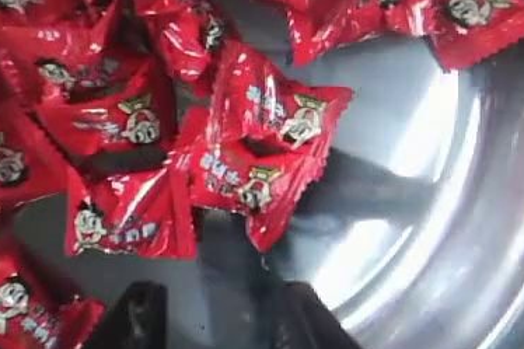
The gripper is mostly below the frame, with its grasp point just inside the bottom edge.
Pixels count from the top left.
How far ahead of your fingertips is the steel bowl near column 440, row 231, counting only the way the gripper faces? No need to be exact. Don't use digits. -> Eight centimetres.
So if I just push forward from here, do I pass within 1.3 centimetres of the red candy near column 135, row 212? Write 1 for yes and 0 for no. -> 0
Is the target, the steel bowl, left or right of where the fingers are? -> Right.
